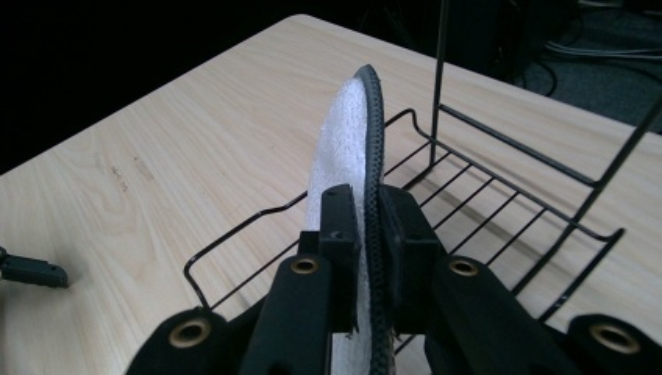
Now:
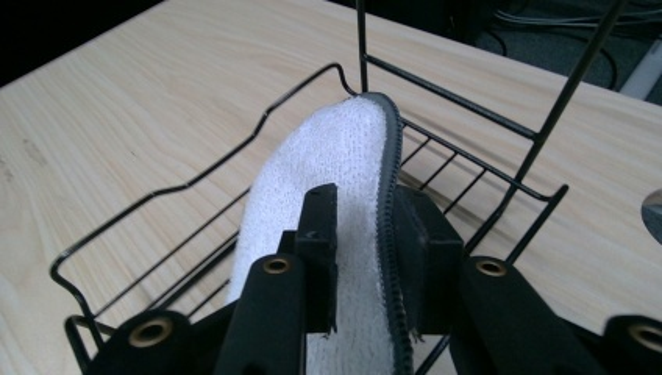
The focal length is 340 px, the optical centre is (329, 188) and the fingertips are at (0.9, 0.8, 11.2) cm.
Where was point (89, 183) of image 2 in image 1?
[188, 197]
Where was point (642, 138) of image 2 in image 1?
out of view
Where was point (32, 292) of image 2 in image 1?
[148, 285]
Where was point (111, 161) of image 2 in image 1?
[206, 179]
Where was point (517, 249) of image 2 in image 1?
[575, 283]
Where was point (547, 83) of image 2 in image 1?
[606, 130]
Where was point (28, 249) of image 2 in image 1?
[142, 249]
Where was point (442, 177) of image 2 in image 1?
[504, 213]
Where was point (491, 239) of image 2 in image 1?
[549, 273]
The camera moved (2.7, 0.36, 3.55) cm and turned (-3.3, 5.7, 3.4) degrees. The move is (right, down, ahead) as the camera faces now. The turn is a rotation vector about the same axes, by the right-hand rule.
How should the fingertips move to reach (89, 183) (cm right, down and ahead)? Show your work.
Same point in image 1: (188, 197)
Lens distortion: small
Without the rotation = (188, 197) rotated by (3.3, -5.7, -3.4) degrees = (147, 187)
Parallax in x = 147 - 89 = 58 px
Pixels from centre = 147 - 329 = -182 px
Depth = (focal length * move right - pixels from centre * move ahead) / parallax = (340 * 2.7 - (-182) * 3.55) / 58 = (918 - (-646.1)) / 58 = 1564.1 / 58 = 27.0 cm
Right of the camera ~ -19.3 cm
Down from the camera ~ -0.4 cm
From the fingertips = (right, down, depth) - fingertips = (-19.3, -0.4, 27.0) - (0.9, 0.8, 11.2) = (-20.2, -1.2, 15.8) cm
Between the fingers? no
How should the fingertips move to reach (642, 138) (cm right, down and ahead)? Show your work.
Same point in image 1: out of view, so can't triangulate
Depth by eye ~ 21.1 cm
Right of the camera ~ 19.6 cm
Down from the camera ~ -3.1 cm
From the fingertips = (right, down, depth) - fingertips = (19.6, -3.1, 21.1) - (0.9, 0.8, 11.2) = (18.7, -3.9, 9.9) cm
Between the fingers? no
